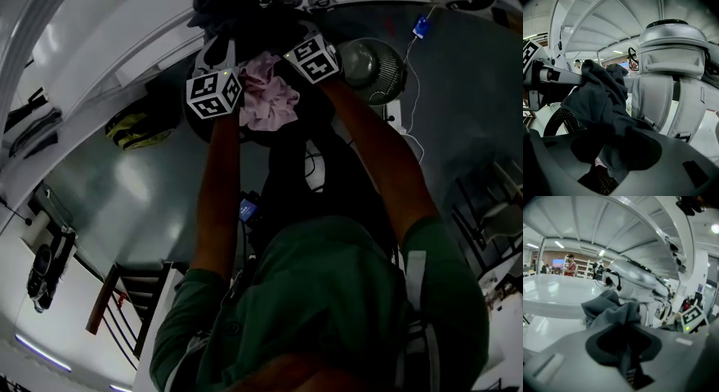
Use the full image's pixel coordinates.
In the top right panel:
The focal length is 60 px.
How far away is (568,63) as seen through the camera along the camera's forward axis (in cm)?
48.1

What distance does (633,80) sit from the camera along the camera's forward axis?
0.16m

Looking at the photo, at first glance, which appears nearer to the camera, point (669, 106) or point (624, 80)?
point (669, 106)

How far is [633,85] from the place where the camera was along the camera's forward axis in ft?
0.54

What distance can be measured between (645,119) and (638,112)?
1.15 inches

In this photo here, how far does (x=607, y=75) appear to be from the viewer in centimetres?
10.9

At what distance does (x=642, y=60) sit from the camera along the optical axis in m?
0.16

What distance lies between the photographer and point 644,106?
0.13m

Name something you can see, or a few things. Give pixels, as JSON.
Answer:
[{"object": "garment", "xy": [602, 100]}, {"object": "white robot torso", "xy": [669, 76]}, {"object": "black mesh basket", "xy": [560, 116]}]

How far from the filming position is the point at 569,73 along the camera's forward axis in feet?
0.28

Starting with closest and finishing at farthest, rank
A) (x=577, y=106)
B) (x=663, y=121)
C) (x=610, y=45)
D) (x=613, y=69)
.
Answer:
(x=577, y=106)
(x=663, y=121)
(x=613, y=69)
(x=610, y=45)

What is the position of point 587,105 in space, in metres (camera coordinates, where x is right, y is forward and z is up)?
(-0.058, 0.089, -0.013)

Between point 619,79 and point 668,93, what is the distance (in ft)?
0.36

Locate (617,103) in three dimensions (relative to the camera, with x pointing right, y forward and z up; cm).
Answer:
(-0.6, 11.4, -1.1)

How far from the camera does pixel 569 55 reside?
214.5 centimetres

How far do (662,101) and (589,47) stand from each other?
91.5cm

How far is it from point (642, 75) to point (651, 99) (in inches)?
2.81

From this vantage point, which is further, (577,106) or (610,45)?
(610,45)
